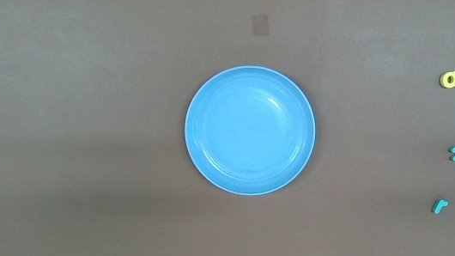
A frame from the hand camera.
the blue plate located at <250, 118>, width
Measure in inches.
7.8 inches

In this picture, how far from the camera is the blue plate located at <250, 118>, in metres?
0.523 metres

